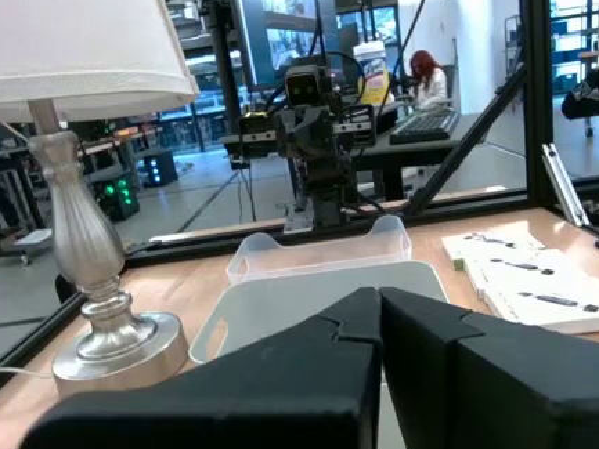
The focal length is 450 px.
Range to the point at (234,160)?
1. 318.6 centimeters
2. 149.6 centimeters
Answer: 2.
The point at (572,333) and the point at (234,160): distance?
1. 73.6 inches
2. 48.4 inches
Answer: 2.
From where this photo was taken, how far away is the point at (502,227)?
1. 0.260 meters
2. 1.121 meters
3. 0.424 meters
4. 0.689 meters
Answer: 4.
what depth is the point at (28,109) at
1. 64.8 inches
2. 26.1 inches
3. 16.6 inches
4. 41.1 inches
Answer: 3.
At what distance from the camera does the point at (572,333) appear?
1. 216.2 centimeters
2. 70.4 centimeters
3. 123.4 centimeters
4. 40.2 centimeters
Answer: 4.
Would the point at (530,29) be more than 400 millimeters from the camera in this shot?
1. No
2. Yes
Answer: 2.
